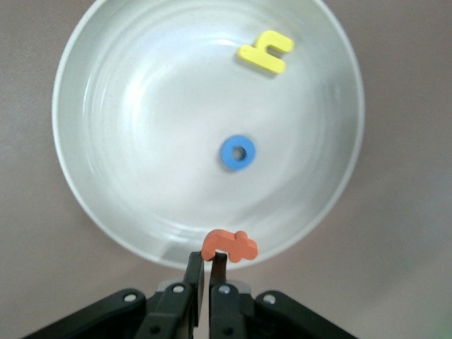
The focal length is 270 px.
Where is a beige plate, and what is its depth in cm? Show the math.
Pixel: (92, 212)
Endpoints: (53, 134), (362, 134)
Size in the image = 362 - 53 = 309 px
Actual size ~ 19.9 cm
Depth = focal length * actual size / size in the image = 270 * 19.9 / 309 = 17.4 cm
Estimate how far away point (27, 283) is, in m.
0.205
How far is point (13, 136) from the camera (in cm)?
17.5
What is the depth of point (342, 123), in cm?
19.9
